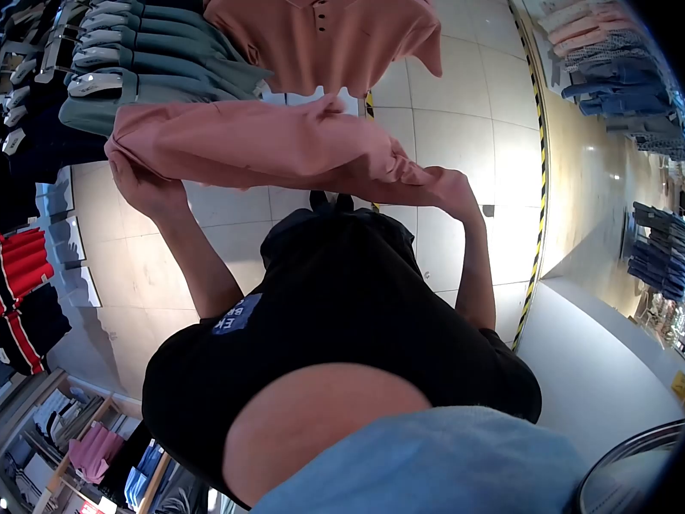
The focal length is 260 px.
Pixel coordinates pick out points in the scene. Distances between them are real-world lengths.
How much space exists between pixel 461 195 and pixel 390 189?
146 millimetres

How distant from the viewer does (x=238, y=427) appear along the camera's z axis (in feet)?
0.532

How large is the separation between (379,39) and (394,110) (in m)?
1.008

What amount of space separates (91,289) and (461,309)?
2279 millimetres

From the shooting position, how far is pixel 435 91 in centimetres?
123.4

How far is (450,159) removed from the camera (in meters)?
1.419

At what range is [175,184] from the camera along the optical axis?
0.295 meters

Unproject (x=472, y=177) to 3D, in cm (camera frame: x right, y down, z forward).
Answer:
(80.1, -48.0, 141.2)

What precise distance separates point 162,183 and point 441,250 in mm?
1527

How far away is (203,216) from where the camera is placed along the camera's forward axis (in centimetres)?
133.7

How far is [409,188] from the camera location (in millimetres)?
503

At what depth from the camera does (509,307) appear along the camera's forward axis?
7.035ft

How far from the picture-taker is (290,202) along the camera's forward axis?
4.534 feet

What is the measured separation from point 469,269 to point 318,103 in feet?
1.305

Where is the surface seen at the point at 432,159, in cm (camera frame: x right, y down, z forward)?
(55.2, -58.1, 144.6)

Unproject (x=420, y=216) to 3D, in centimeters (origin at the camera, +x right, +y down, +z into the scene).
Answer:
(44.9, -22.7, 144.6)

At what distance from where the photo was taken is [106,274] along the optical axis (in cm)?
132.5
